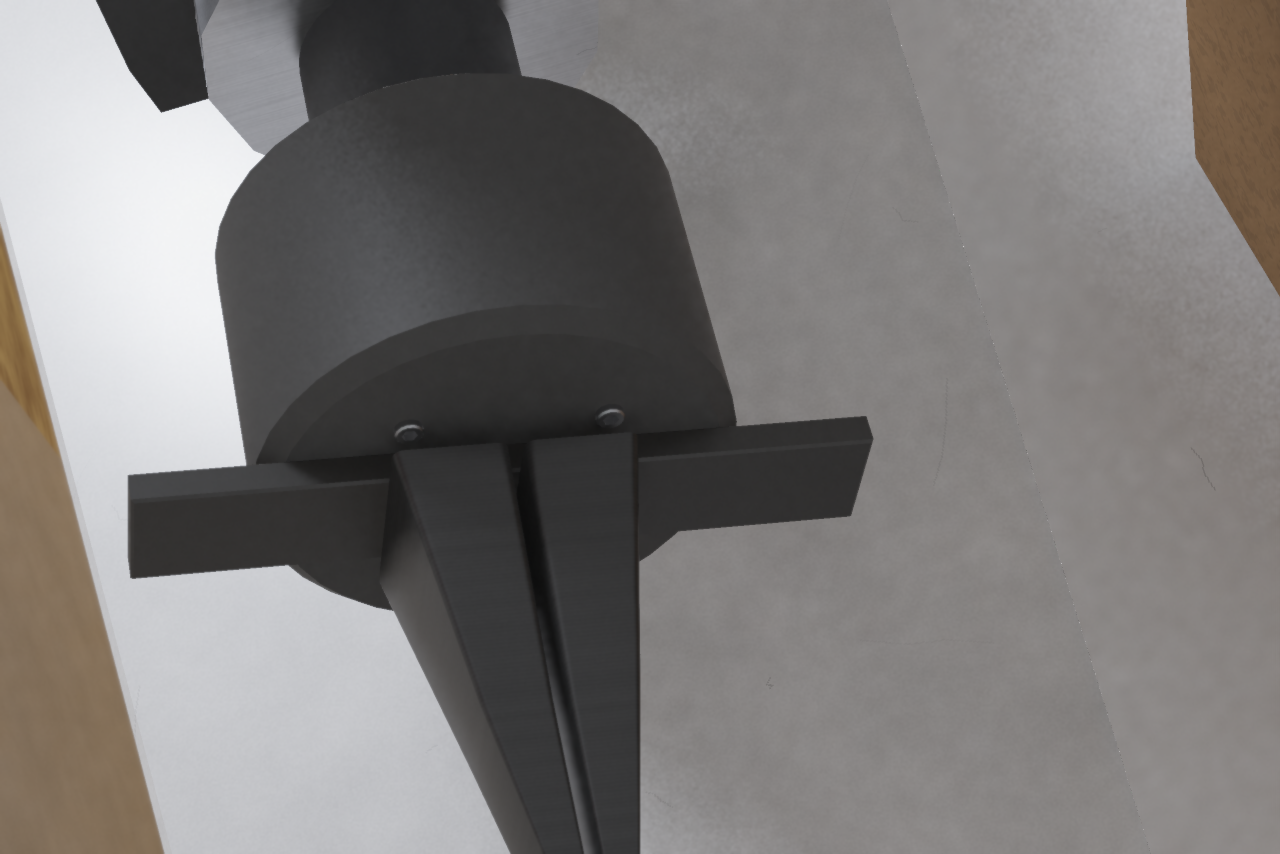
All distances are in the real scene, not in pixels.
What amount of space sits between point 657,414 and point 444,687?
2.31 inches

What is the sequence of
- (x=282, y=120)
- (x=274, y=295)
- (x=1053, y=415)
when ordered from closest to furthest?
(x=274, y=295) → (x=282, y=120) → (x=1053, y=415)

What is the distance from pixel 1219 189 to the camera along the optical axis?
698 millimetres

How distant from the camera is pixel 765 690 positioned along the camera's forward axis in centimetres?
66.7

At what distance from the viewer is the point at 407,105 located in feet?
1.749

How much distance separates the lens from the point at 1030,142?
2.354 feet

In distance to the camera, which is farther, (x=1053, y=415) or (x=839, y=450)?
(x=1053, y=415)

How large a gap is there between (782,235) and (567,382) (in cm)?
20.9

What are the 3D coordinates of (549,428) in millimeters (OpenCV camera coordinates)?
(-15, 0, 527)

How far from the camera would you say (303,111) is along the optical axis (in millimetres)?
609

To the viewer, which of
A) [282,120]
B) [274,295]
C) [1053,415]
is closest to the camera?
[274,295]

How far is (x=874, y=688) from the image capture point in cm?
66.3

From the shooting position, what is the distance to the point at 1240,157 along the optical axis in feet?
2.190

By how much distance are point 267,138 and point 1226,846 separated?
0.237 meters

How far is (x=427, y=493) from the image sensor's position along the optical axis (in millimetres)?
511

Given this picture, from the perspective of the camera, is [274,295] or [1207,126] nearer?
[274,295]

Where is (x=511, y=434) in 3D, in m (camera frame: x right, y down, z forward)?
(-0.021, 0.001, 0.526)

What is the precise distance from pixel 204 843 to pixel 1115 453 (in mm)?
212

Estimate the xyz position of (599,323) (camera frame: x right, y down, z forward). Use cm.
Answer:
(-0.7, -1.7, 51.1)

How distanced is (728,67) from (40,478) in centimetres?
96.8

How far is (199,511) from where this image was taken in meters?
0.516

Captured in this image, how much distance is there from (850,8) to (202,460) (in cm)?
18.5
